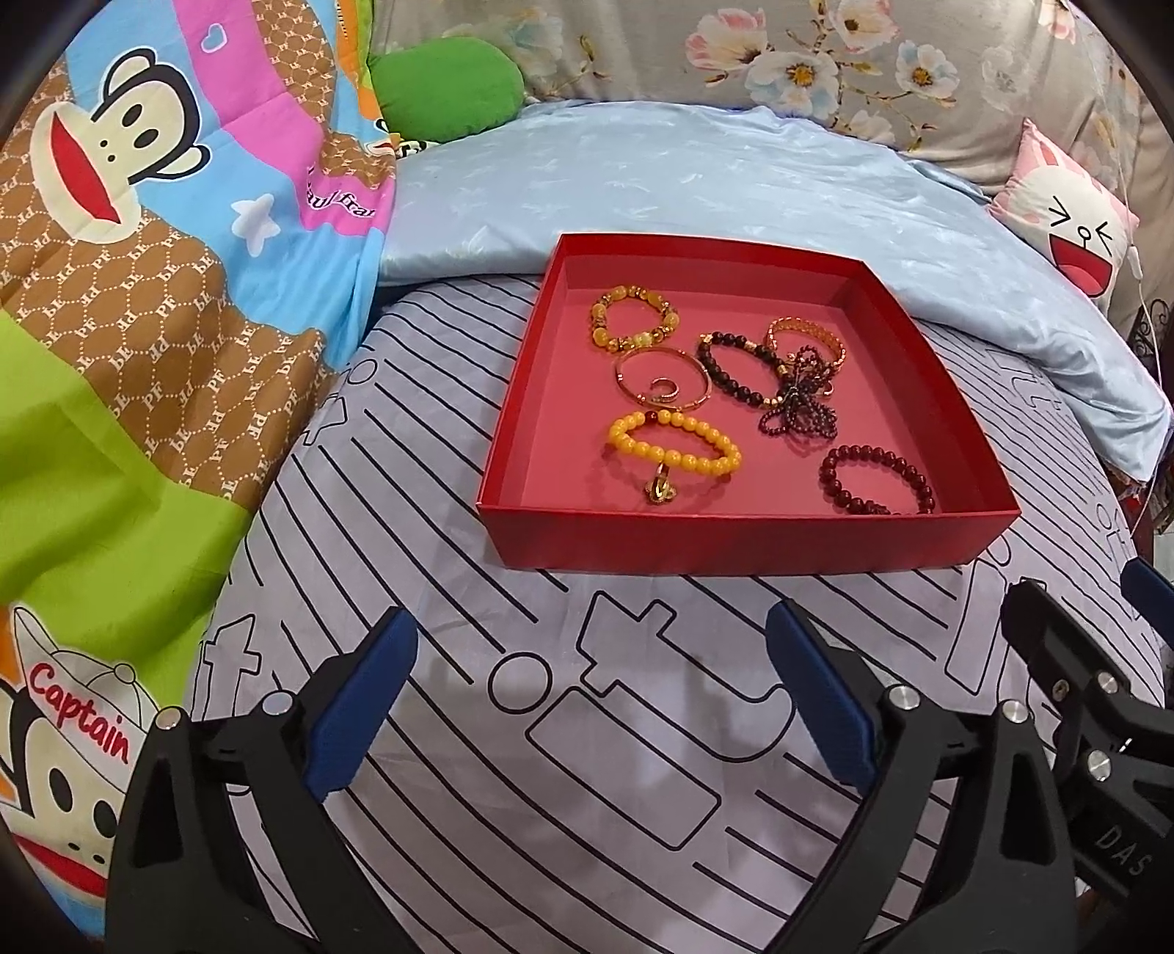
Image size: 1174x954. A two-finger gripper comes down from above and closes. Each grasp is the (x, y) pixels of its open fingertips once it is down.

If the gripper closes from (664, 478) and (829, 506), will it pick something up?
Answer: No

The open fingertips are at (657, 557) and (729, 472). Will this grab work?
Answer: No

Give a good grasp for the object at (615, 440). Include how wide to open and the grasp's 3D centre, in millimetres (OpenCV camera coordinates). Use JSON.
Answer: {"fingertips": [[591, 434], [758, 463]], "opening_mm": 85, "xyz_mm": [43, -14, 219]}

